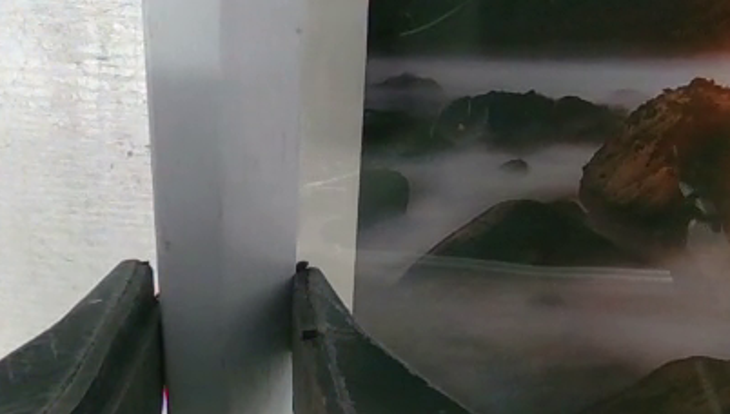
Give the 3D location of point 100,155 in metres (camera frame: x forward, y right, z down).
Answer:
(0.205, -0.072, -0.014)

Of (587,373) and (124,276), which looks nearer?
(124,276)

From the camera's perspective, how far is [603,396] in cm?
24.1

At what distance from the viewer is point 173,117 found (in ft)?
0.392

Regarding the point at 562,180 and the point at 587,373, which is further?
the point at 587,373

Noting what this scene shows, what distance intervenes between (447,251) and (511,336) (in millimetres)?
34

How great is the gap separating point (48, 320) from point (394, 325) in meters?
0.104

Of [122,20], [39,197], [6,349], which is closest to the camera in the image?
[122,20]

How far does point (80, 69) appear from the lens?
0.636 feet

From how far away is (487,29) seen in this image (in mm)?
192

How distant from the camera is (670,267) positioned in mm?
222

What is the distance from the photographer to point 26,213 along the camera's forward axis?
0.694ft

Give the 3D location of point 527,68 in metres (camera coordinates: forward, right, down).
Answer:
(0.196, 0.038, -0.034)

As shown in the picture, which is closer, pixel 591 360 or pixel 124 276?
pixel 124 276

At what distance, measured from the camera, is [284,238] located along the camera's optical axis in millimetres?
137

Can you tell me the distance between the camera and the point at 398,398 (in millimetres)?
85

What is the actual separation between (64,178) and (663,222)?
0.160 metres

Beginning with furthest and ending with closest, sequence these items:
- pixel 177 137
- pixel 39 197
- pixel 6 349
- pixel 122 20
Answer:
pixel 6 349, pixel 39 197, pixel 122 20, pixel 177 137

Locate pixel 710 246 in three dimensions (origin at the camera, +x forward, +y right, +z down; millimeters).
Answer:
(219, 89, 10)

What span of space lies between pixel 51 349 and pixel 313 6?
11.8 centimetres

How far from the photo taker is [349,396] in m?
0.085

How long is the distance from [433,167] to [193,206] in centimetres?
9.6

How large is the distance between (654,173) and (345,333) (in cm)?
13.0
